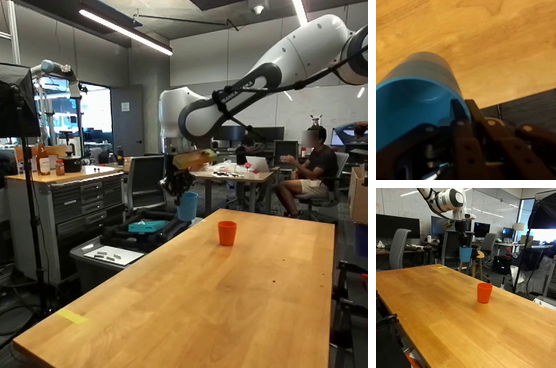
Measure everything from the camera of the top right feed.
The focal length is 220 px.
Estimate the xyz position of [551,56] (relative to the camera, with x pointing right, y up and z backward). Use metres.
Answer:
(0.132, 0.052, -0.374)

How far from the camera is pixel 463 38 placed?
0.354m

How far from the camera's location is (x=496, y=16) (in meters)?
0.339

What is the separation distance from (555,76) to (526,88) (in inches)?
1.82

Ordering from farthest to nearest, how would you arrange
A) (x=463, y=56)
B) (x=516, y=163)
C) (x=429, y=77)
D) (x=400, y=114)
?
(x=463, y=56) → (x=400, y=114) → (x=429, y=77) → (x=516, y=163)

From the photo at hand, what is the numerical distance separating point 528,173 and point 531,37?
0.303m

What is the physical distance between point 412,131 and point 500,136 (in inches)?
1.81

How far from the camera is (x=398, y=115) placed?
0.192m

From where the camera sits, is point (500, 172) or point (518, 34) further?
point (518, 34)

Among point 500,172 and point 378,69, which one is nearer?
point 500,172

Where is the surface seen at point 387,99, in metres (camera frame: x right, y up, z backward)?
(-0.068, -0.008, -0.183)

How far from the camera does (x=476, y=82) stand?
39.1cm

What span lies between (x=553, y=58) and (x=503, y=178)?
0.319 metres

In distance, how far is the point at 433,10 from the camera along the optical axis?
0.330m

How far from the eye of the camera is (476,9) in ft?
1.094

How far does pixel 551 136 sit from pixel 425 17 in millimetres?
273

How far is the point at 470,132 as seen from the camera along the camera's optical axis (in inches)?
4.74

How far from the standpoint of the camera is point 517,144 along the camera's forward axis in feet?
0.346

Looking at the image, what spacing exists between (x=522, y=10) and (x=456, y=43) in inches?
4.14

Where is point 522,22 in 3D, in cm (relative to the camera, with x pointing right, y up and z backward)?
(8.2, 10.0, -34.6)

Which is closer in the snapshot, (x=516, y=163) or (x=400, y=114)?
(x=516, y=163)

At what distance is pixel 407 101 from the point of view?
21.3 centimetres

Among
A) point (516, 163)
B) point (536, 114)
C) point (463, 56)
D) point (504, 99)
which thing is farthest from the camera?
point (536, 114)
